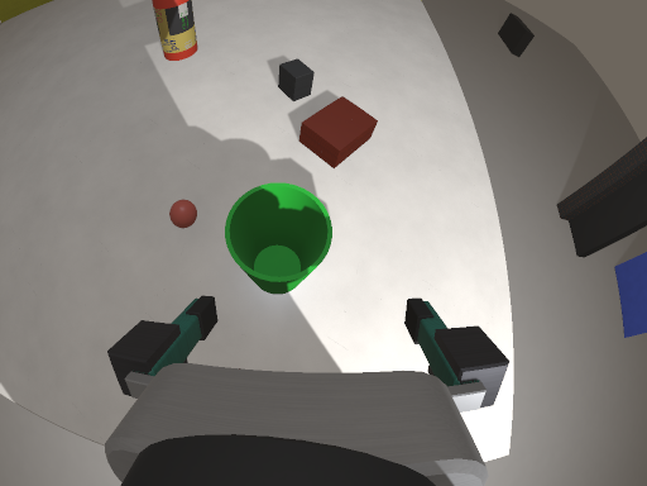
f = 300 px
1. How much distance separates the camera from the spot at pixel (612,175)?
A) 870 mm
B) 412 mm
A
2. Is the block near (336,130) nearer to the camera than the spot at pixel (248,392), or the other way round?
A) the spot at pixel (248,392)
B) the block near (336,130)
A
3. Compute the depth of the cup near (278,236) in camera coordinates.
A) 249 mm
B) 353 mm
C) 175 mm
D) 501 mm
A
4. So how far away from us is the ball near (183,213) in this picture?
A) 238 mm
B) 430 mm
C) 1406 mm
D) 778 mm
A
